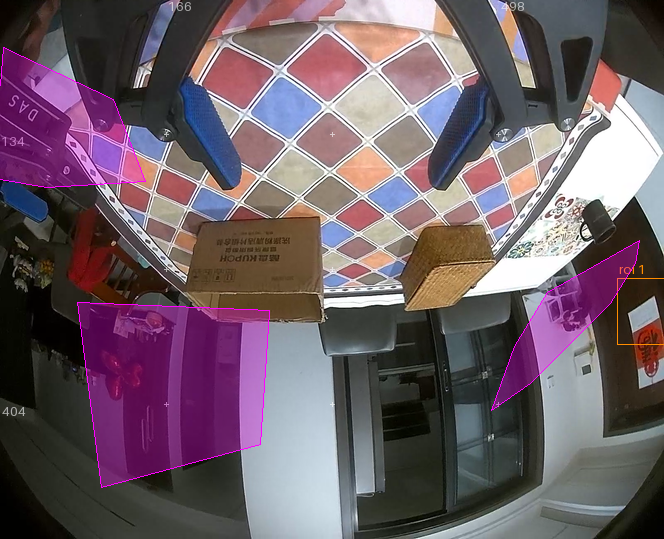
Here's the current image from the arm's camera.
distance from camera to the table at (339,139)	0.320 metres.
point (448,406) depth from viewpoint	1.382 metres.
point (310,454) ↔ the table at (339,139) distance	1.583 metres.
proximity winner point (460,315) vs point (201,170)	Point (201,170).
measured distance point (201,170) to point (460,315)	1.036 metres.
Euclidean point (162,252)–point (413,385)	3.876 metres.
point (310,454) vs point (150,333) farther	Point (150,333).
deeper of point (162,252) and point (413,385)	Point (413,385).
